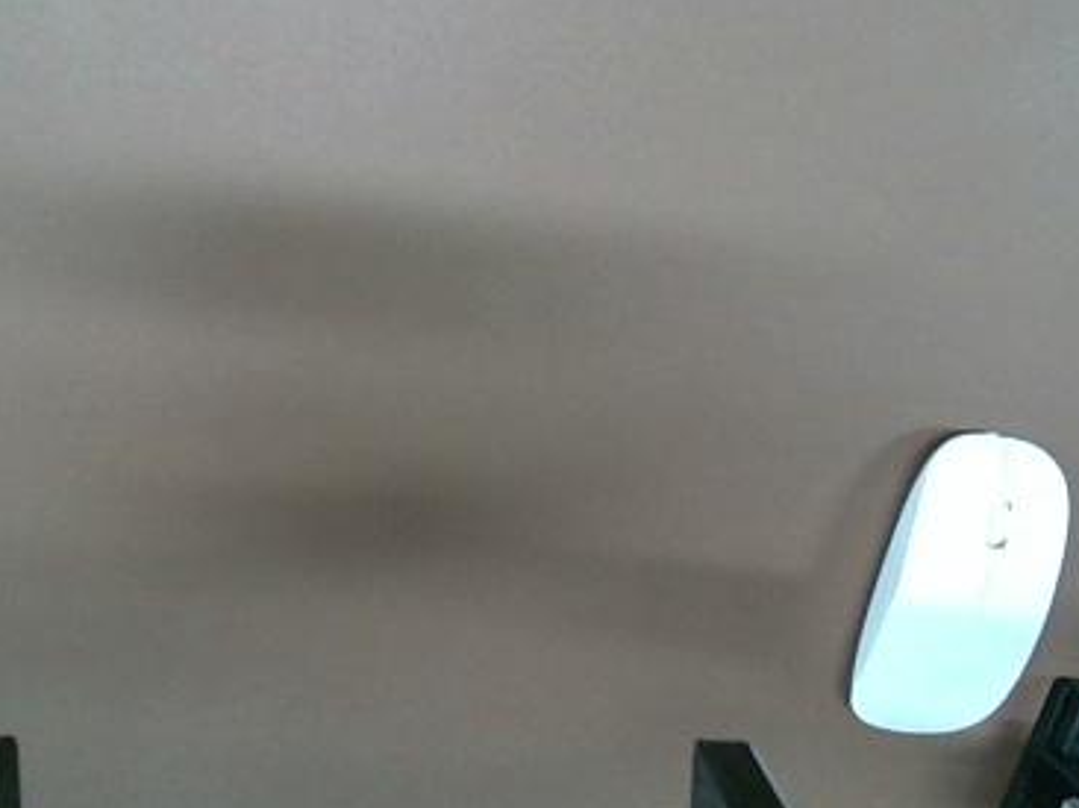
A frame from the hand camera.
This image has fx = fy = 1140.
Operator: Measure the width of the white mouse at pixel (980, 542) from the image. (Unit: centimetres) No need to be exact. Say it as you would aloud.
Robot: six centimetres
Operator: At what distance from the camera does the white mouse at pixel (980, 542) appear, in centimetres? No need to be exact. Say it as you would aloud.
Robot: thirty-seven centimetres
